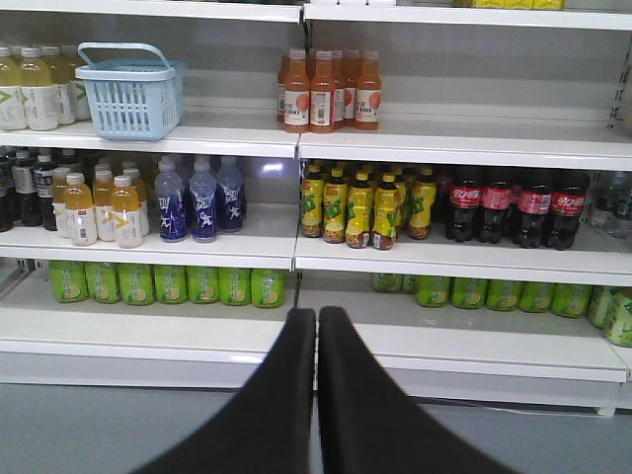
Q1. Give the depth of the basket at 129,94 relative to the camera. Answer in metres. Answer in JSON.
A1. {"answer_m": 1.074}

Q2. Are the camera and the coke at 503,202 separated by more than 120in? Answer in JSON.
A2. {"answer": false}

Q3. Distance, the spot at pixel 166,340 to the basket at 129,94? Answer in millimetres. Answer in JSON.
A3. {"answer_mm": 659}

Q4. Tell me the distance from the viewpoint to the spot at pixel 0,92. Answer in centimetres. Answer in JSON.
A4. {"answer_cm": 112.1}

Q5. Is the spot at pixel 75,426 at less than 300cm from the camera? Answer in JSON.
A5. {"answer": true}

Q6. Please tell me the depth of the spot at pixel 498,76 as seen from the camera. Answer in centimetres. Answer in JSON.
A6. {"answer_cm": 140.3}

